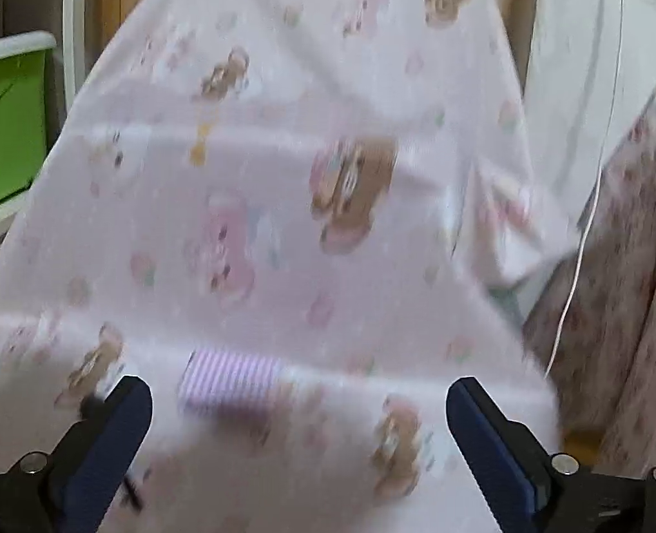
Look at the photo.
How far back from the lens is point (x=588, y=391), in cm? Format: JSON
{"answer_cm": 35.2}
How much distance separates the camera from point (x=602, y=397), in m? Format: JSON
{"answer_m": 0.332}
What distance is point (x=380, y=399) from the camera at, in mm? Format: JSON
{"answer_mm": 316}
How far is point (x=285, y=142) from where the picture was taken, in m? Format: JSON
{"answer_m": 0.246}
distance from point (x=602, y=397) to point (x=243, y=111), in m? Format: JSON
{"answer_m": 0.448}
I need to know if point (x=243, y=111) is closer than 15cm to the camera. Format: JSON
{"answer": false}
